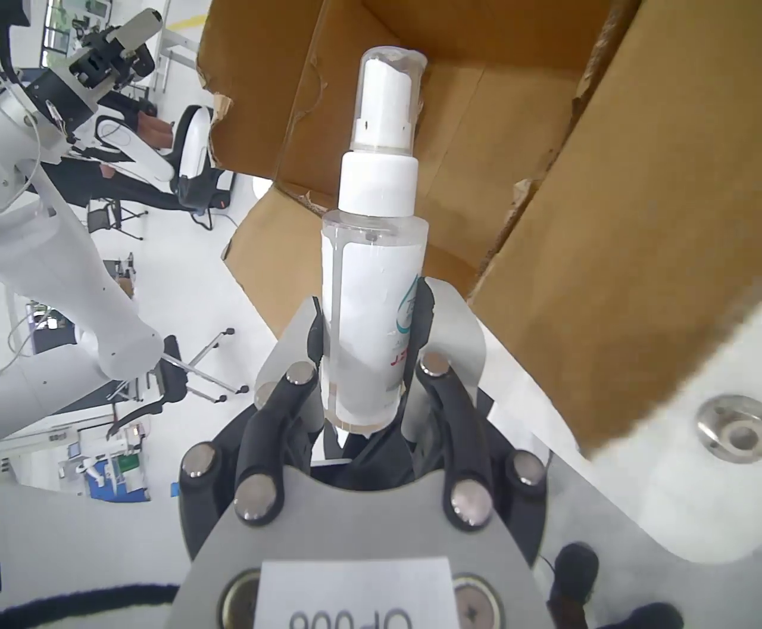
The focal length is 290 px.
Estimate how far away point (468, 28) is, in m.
0.264
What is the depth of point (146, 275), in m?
3.640
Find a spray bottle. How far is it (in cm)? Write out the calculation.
Pixel: (374, 241)
Edge pixels: (322, 231), (424, 248)
Span in pixels = sqrt((424 - 322)**2 + (248 - 231)**2) = 103 px
True span ~ 3.7 cm
Distance = focal length * true span / span in pixels = 290 * 3.7 / 103 = 10.4 cm
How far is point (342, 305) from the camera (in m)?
0.106
